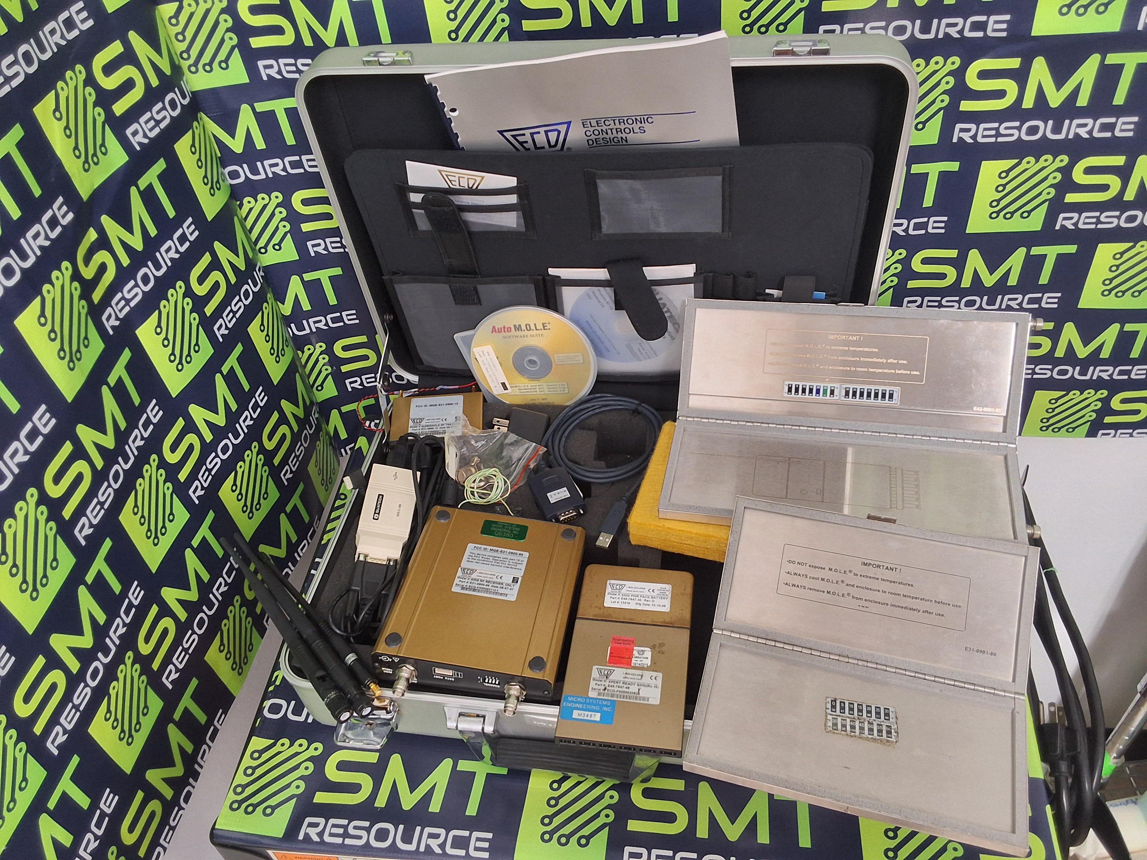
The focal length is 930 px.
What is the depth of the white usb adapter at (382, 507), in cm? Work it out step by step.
Endpoints: (397, 466), (376, 562)
Real size: about 8.1 cm
Apparent size = sqrt((397 - 376)^2 + (562 - 466)^2) = 98 px
Distance = focal length * real size / apparent size = 930 * 8.1 / 98 = 76.9 cm
